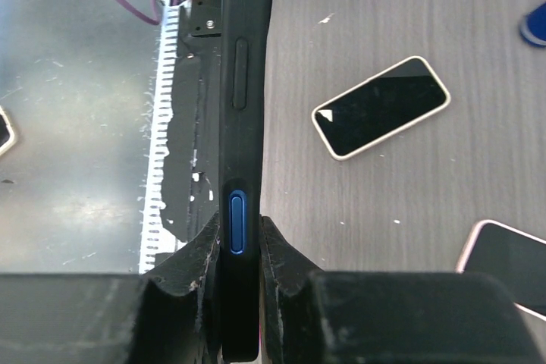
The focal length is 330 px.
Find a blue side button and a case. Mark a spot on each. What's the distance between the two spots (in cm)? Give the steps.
Blue side button: pixel (237, 221), depth ≈ 9.6 cm
Case: pixel (240, 136), depth ≈ 8.9 cm
Gap in the image plane ≈ 2.4 cm
Depth gap = 9.6 − 8.9 = 0.7 cm
Distance = √(gap in the image plane² + depth gap²) = √(2.4² + 0.7²) = 2.5 cm
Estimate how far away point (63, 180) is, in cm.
49.6
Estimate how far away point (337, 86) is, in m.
0.423
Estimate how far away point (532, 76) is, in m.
0.372
